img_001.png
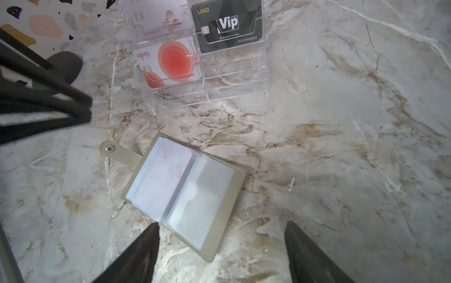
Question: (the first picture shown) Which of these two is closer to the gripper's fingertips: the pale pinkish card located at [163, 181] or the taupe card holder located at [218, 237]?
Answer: The taupe card holder

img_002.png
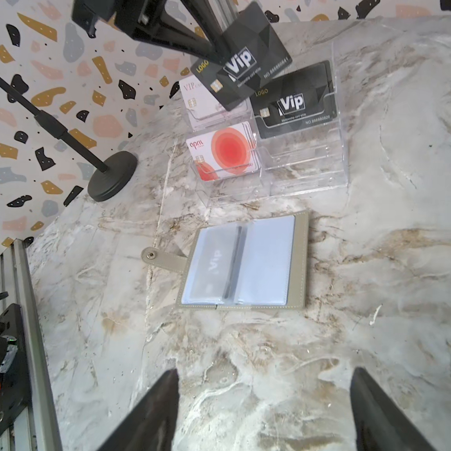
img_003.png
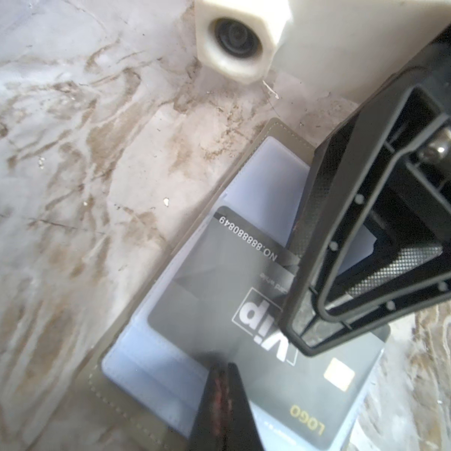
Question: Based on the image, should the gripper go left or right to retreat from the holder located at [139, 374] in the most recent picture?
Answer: Right

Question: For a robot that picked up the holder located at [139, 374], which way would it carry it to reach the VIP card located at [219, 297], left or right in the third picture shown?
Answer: Right

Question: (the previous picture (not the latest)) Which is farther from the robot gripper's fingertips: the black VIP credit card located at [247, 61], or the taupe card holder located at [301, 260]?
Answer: The black VIP credit card

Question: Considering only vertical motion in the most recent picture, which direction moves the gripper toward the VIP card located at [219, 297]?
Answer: Up

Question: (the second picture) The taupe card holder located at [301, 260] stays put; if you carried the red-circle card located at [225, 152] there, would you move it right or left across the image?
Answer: Right

